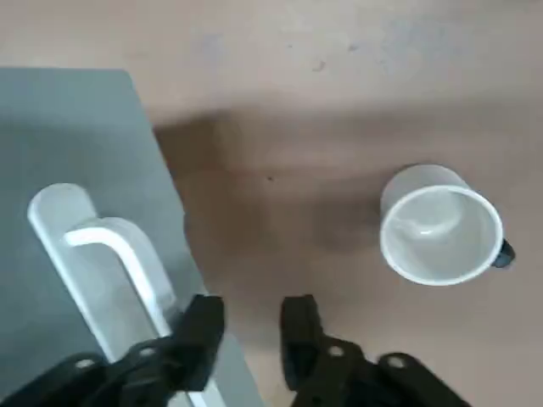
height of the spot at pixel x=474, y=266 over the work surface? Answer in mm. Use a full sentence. Relative to the work surface, the height of the spot at pixel x=474, y=266 is 83 millimeters.
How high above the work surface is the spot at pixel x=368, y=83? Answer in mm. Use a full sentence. The spot at pixel x=368, y=83 is 0 millimeters above the work surface.
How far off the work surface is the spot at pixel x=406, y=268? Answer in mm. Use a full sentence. Relative to the work surface, the height of the spot at pixel x=406, y=268 is 82 millimeters.
